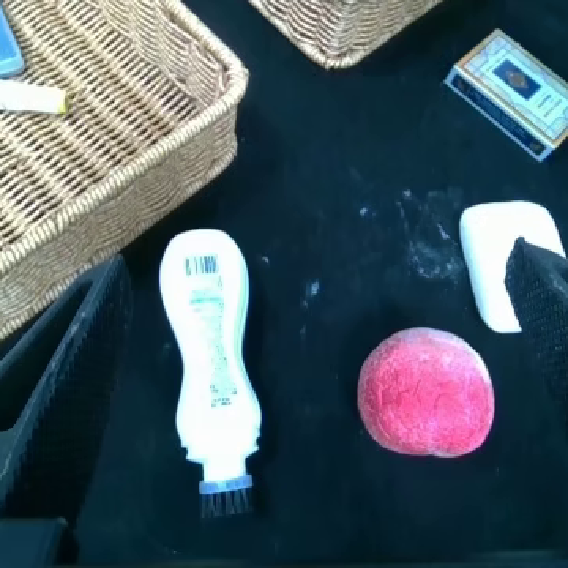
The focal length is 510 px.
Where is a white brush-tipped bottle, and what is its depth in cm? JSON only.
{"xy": [204, 273], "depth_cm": 27.3}
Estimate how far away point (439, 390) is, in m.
0.238
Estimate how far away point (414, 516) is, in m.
0.278
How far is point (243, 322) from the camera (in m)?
0.278
